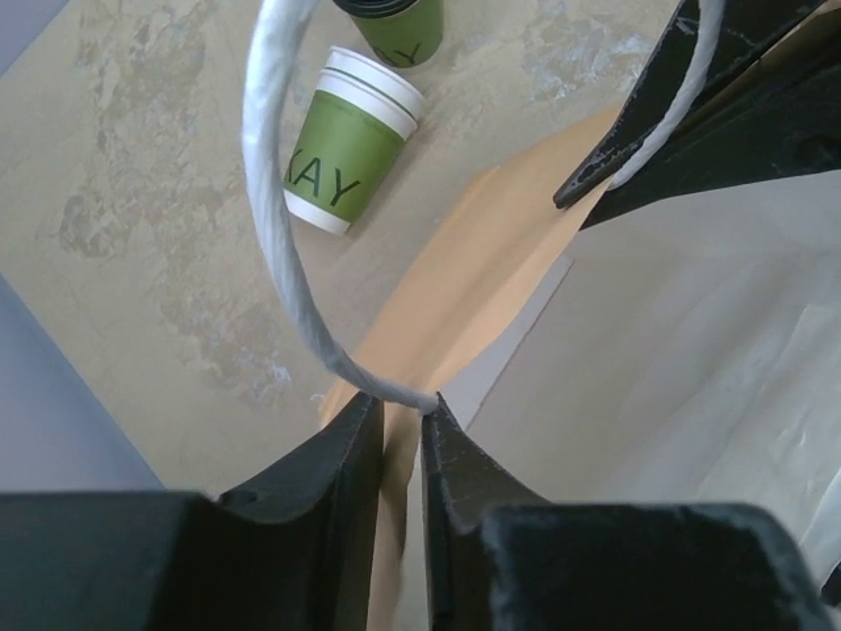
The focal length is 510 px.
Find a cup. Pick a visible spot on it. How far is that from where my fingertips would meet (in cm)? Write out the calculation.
Where the fingertips would meet: pixel (400, 404), depth ≈ 14.8 cm
Cup: pixel (363, 112), depth ≈ 38.1 cm
Forward = object depth − fingertip depth = 38.1 − 14.8 = 23.3 cm
Right of the fingertips ≈ -4.1 cm
Down from the fingertips ≈ -17.9 cm
Total distance = √(forward² + right² + down²) = √(23.3² + (-4.1)² + (-17.9)²) = 29.7 cm
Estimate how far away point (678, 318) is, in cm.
40.8
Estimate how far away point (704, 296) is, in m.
0.41
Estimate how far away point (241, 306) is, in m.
0.47
